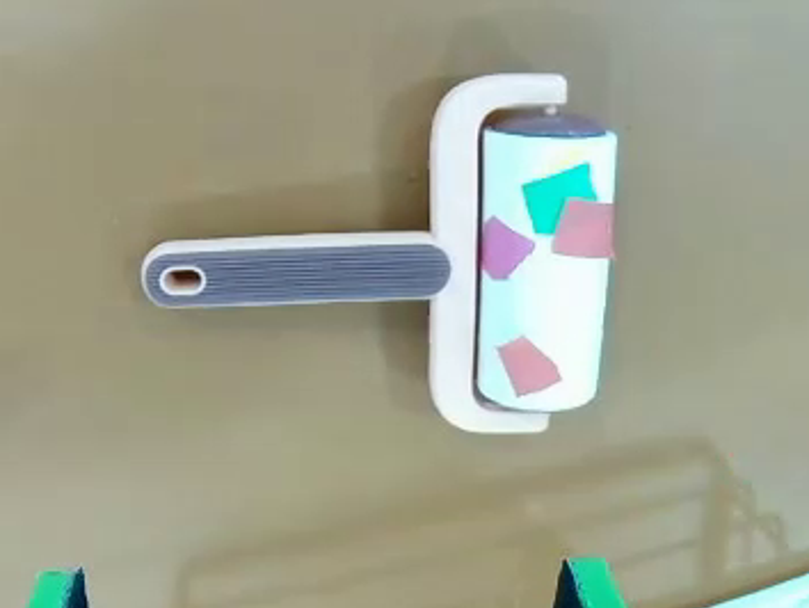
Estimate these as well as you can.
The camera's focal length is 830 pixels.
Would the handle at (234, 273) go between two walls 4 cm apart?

yes

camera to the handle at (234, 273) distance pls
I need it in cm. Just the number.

29.2

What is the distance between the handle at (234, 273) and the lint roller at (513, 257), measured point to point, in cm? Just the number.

9.8

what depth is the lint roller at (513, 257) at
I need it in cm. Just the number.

27.7

